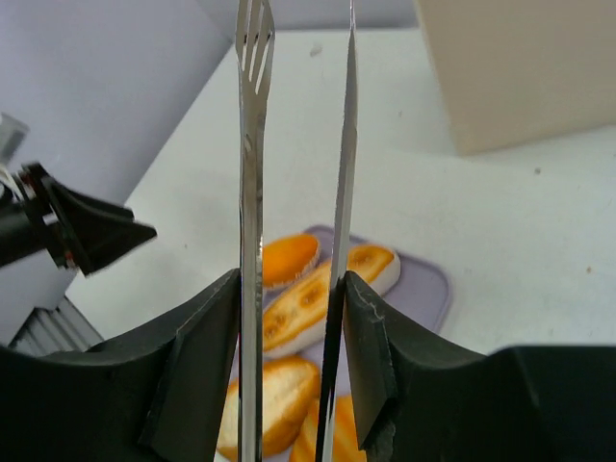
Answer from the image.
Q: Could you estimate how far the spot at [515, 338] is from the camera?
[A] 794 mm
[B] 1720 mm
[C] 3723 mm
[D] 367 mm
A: D
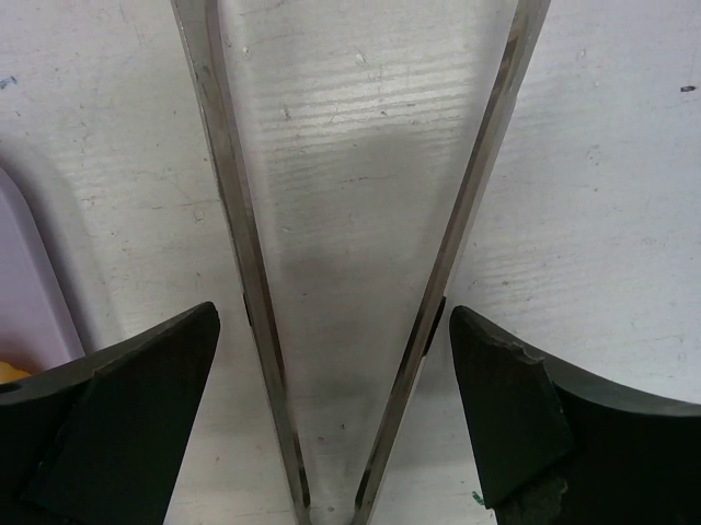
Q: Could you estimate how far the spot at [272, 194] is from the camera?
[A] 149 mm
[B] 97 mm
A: A
